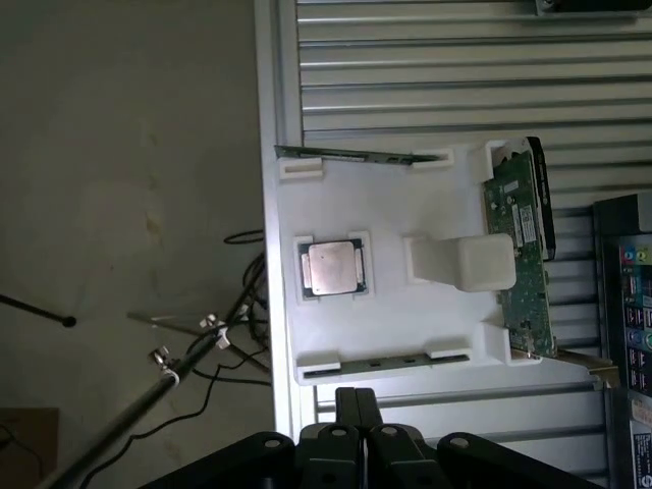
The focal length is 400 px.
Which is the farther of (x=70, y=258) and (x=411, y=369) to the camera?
(x=70, y=258)

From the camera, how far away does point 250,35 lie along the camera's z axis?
3.976ft

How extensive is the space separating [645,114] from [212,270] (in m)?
1.057

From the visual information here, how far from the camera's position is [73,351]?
1181mm

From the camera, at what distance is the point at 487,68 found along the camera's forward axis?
1.182 feet

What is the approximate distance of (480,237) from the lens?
0.673 feet

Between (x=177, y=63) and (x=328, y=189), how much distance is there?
1.102 m

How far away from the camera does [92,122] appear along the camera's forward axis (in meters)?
1.203

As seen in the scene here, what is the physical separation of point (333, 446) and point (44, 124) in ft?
4.781

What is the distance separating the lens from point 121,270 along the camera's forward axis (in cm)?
119.2

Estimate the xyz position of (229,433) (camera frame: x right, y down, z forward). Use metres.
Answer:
(-0.283, 0.546, 1.180)

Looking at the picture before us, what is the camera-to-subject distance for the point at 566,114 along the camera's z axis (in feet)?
1.189

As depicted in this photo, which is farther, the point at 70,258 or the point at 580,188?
the point at 70,258

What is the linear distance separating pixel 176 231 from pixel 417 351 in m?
1.009

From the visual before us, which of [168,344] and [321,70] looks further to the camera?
[168,344]

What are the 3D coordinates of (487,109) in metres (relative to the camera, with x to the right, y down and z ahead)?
(0.146, -0.126, 0.360)

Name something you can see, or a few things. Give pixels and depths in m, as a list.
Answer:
- white tray [409, 205]: 0.345 m
- ram [391, 360]: 0.335 m

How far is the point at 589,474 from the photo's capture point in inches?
13.93
